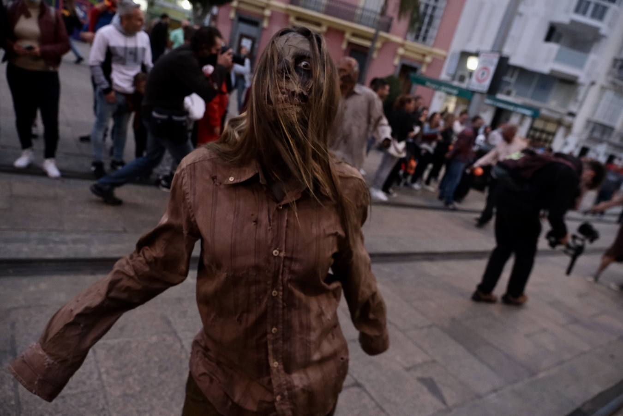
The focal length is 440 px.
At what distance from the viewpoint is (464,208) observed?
32.0 feet

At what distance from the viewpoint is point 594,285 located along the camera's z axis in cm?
684

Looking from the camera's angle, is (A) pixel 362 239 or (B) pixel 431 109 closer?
(A) pixel 362 239

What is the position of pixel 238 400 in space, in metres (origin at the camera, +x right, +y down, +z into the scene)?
(-0.22, 0.57, 1.30)

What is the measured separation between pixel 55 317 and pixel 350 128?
14.7ft

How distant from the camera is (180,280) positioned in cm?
136

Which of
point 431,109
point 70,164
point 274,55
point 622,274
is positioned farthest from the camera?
point 431,109

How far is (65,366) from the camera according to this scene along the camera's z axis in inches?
48.2

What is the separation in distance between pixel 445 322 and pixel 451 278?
4.14 ft

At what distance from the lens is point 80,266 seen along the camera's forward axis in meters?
3.34

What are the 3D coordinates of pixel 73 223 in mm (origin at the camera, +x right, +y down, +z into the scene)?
(-2098, 132, 3871)

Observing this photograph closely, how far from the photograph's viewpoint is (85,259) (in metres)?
3.38

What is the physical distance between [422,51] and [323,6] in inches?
246

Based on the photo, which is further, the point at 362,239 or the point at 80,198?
the point at 80,198

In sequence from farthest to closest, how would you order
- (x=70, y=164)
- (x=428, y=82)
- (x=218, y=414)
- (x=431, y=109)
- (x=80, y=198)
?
(x=431, y=109), (x=428, y=82), (x=70, y=164), (x=80, y=198), (x=218, y=414)

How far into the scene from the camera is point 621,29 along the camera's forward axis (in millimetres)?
29234

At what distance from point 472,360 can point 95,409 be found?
282 cm

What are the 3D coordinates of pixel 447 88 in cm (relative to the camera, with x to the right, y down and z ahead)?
(378, -329, 1216)

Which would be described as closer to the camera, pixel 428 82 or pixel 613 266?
pixel 613 266

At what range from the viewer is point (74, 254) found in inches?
132

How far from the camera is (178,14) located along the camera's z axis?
112 ft

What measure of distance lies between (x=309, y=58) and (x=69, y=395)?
2078 millimetres

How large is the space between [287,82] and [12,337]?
7.62 ft
